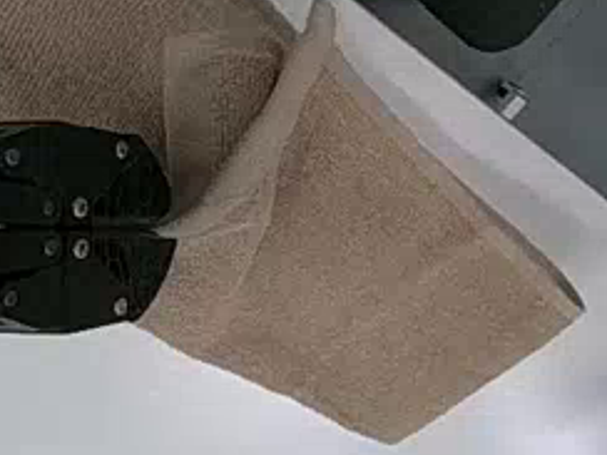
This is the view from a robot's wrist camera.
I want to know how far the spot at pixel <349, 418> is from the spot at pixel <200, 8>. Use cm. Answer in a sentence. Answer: As the crow flies, the spot at pixel <349, 418> to the spot at pixel <200, 8> is 27.2 cm.
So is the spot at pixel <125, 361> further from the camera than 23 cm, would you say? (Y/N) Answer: Y
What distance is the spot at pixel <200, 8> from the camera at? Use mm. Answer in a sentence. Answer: The estimated depth of the spot at pixel <200, 8> from the camera is 224 mm.
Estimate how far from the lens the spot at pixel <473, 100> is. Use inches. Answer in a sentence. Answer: The spot at pixel <473, 100> appears at a camera distance of 10.7 in.
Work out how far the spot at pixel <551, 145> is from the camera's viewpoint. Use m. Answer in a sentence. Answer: The camera is separated from the spot at pixel <551, 145> by 1.249 m.
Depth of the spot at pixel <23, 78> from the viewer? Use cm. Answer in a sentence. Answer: In camera coordinates, the spot at pixel <23, 78> has a depth of 23.1 cm.
